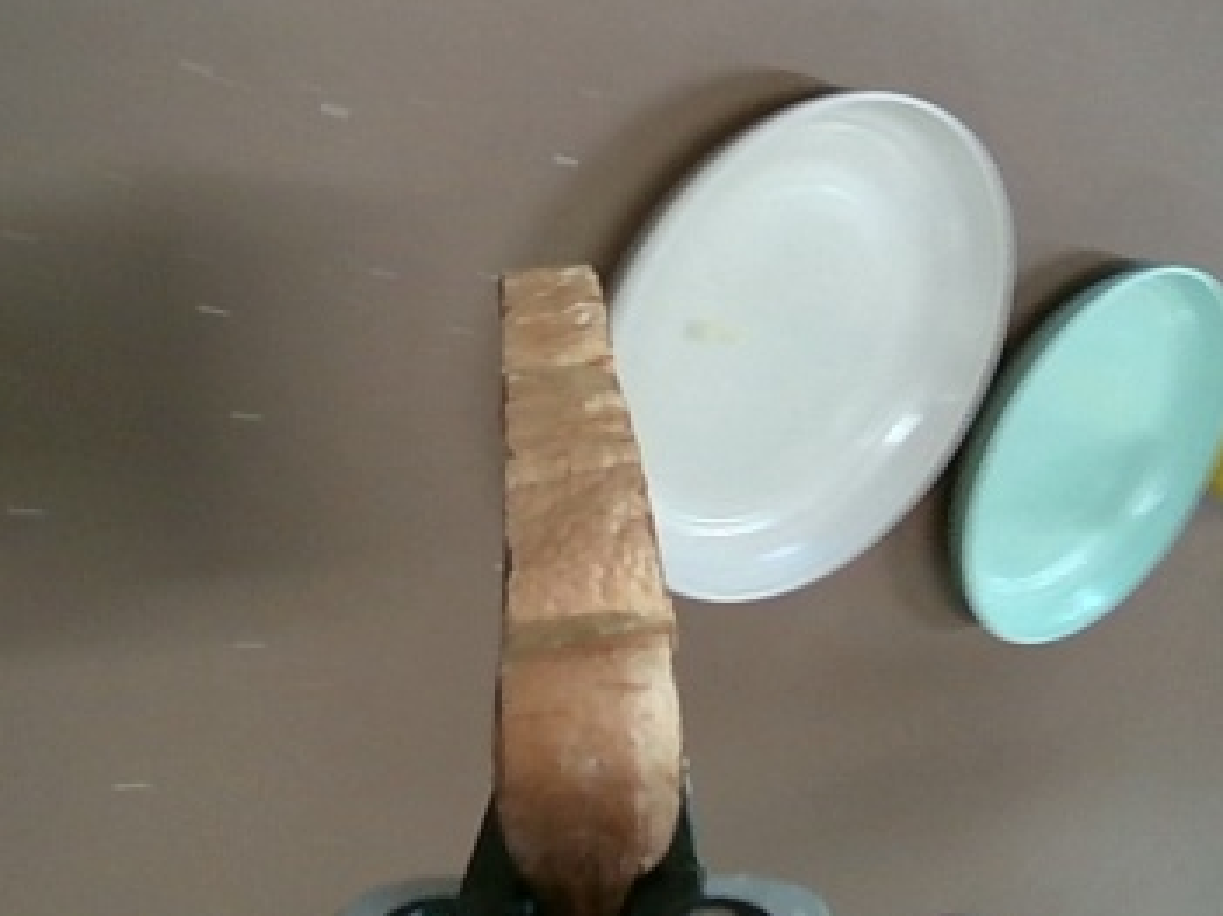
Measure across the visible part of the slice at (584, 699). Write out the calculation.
Real size ~ 1.7 cm
Opposite edges: (501, 699), (678, 701)
Size in pixels = sqrt((678 - 501)**2 + (701 - 699)**2) = 177 px
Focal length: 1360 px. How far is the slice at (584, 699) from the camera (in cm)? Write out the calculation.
Distance from the camera = focal length * real size / size in pixels = 1360 * 1.7 / 177 = 13.1 cm
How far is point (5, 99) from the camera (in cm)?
32.1
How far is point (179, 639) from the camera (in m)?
0.404
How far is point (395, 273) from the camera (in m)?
0.405
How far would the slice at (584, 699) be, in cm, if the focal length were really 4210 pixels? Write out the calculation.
Distance from the camera = focal length * real size / size in pixels = 4210 * 1.7 / 177 = 40.4 cm
